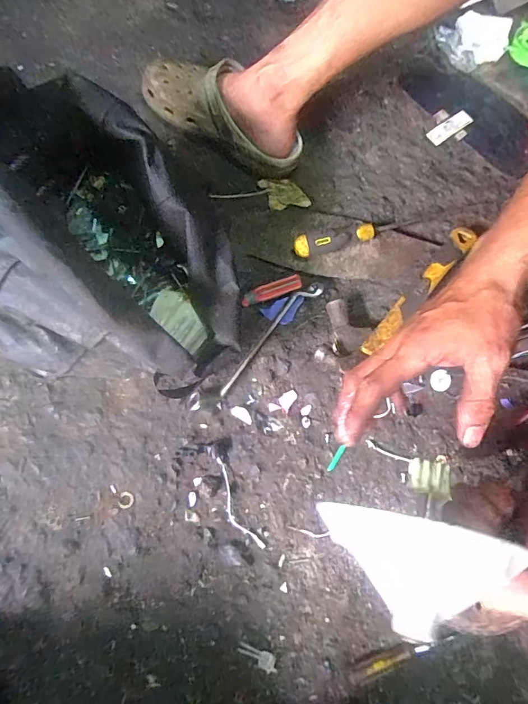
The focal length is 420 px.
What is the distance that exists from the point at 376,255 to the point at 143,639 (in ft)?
1.807

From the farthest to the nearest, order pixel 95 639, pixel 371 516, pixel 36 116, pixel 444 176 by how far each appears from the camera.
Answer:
pixel 444 176 → pixel 95 639 → pixel 36 116 → pixel 371 516

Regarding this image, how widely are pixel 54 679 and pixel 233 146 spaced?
0.690 metres

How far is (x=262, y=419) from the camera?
538 mm

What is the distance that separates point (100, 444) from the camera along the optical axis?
0.522 meters

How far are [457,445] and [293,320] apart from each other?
10.14 inches

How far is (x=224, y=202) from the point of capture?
61.0 centimetres

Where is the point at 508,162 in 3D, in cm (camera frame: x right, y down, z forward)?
(36.4, -28.2, 62.1)

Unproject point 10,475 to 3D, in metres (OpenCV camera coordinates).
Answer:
(-0.309, 0.150, 0.509)

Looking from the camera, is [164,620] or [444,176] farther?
[444,176]

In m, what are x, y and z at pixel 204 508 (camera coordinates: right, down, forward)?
(-0.072, 0.189, 0.507)

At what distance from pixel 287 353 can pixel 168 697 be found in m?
0.403

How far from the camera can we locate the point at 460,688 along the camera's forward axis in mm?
441

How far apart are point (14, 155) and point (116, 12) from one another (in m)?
0.426

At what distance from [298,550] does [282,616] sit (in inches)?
2.80

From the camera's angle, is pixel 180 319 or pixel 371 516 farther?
pixel 180 319

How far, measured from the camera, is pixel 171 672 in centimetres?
45.1

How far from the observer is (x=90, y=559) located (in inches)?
19.23

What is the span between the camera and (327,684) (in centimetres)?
44.3

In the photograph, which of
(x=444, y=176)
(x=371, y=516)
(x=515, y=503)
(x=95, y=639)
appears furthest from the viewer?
(x=444, y=176)

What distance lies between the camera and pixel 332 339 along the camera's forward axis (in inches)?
21.96

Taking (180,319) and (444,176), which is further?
(444,176)

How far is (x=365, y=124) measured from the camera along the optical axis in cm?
65.4
